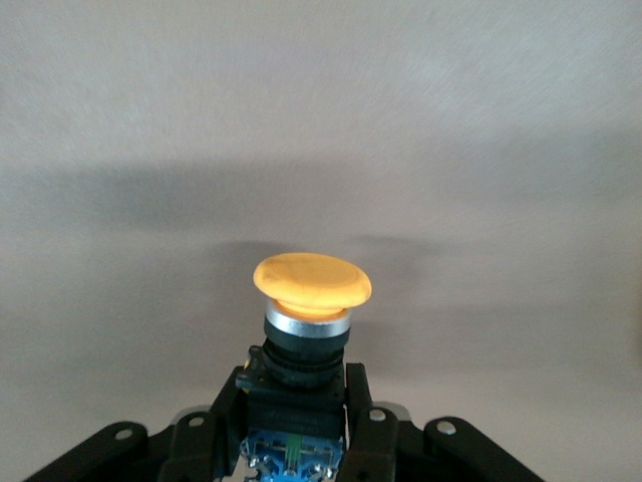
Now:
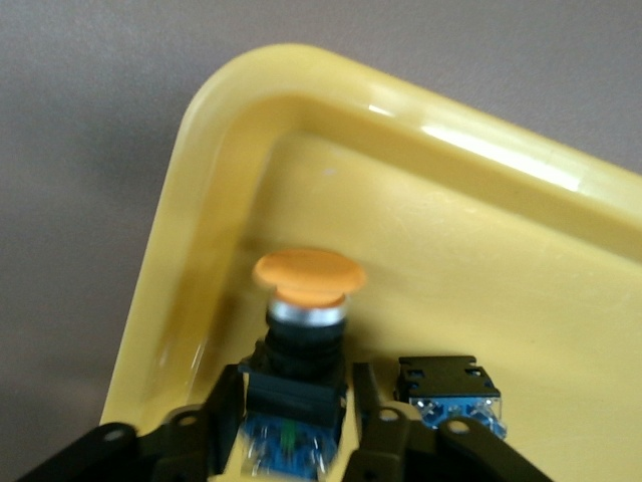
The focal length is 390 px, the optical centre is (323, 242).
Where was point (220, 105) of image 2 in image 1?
out of view
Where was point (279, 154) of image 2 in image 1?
out of view
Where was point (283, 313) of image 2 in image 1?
moved
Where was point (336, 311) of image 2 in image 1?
moved
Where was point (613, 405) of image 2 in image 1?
out of view
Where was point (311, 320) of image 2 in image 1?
moved
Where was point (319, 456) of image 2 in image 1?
moved
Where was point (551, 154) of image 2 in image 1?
out of view
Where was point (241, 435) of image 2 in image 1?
on the gripper
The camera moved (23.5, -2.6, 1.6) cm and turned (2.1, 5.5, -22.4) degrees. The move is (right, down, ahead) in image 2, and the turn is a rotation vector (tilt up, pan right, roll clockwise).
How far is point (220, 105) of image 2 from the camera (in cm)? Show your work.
Same point in image 1: out of view, so can't triangulate
Depth ≈ 11.9 cm
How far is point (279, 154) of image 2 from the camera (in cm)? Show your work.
Same point in image 1: out of view, so can't triangulate
Depth ≈ 14.9 cm
